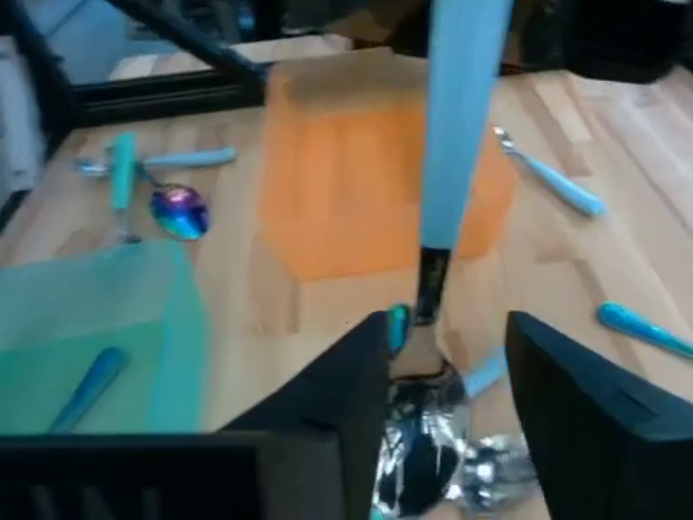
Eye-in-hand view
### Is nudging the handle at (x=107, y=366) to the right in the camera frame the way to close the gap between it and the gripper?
yes

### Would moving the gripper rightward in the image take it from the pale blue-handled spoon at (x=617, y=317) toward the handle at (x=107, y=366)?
no

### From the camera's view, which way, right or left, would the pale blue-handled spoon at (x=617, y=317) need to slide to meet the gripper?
left

